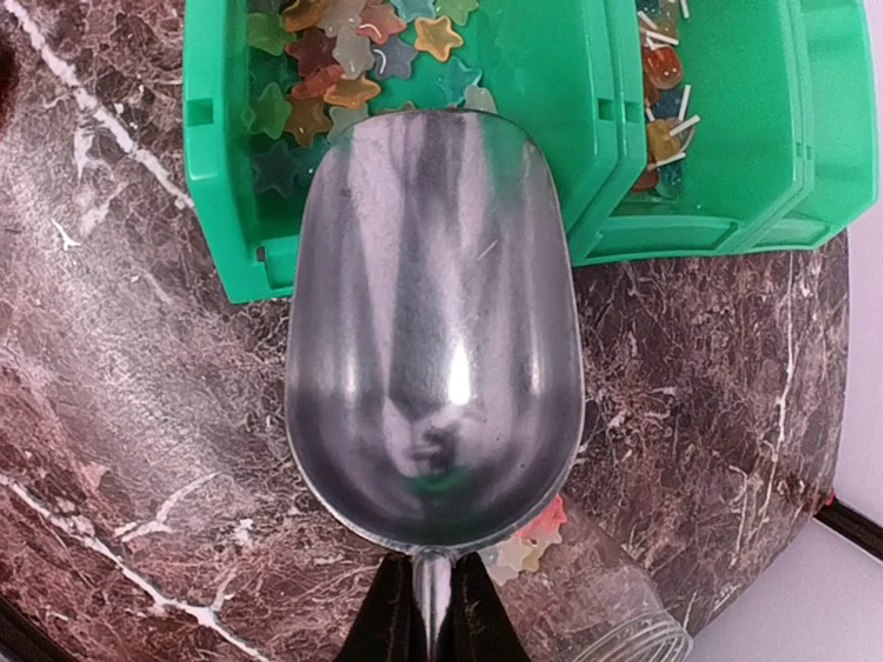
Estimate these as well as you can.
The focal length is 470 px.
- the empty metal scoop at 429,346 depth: 9.4 centimeters
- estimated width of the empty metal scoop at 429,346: 6.2 centimeters
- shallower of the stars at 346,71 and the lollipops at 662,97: the stars
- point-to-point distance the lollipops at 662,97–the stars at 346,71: 15.8 centimeters
